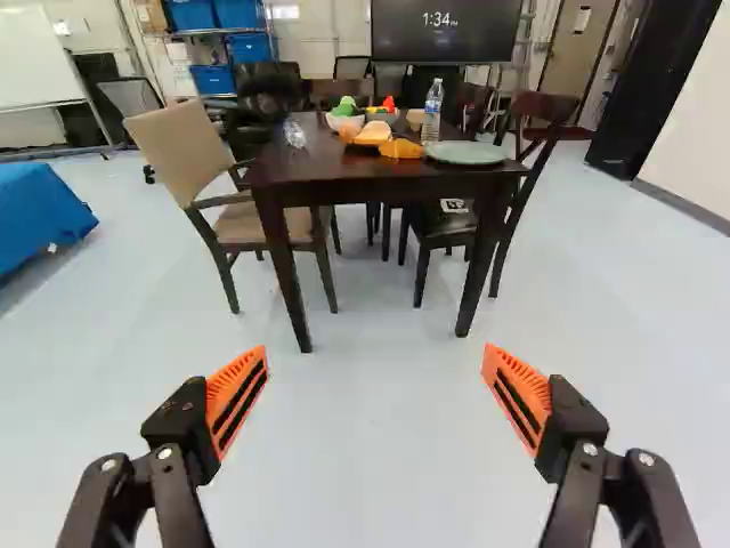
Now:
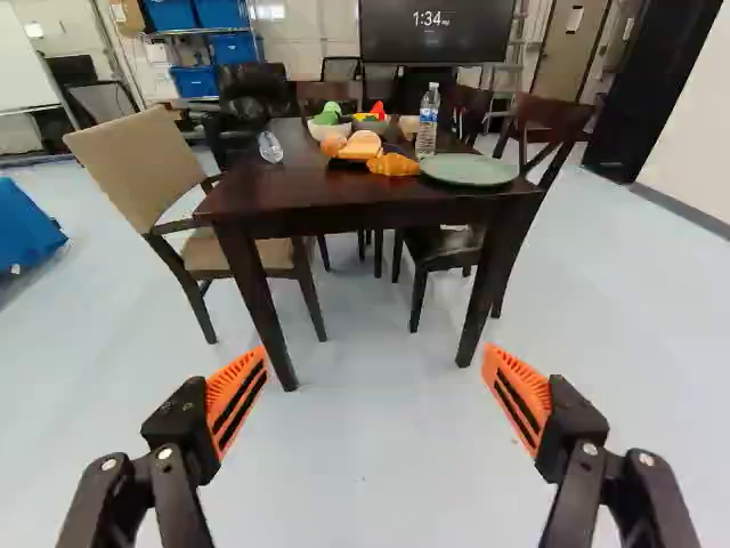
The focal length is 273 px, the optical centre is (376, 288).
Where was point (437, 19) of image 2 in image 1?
[446, 20]
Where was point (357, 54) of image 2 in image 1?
[368, 53]
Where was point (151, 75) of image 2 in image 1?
[171, 73]
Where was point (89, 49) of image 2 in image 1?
[112, 47]
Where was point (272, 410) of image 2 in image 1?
[290, 373]
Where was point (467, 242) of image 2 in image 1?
[465, 224]
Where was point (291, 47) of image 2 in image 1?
[305, 46]
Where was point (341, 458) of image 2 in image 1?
[351, 407]
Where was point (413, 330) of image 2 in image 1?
[417, 305]
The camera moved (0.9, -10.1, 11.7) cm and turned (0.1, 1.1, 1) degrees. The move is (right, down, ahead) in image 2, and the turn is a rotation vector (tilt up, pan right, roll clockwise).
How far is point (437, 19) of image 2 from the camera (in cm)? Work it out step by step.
In image 1: (446, 20)
Lens distortion: too large to triangulate
Estimated depth ≈ 270.1 cm
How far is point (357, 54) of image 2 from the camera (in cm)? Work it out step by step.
In image 1: (368, 53)
Lens distortion: small
Without the rotation = (368, 53) rotated by (-0.1, -1.1, -1) degrees = (359, 54)
Shift in x = 359 − 357 = 2 px, too small to triangulate
Estimated depth ≈ 331.7 cm
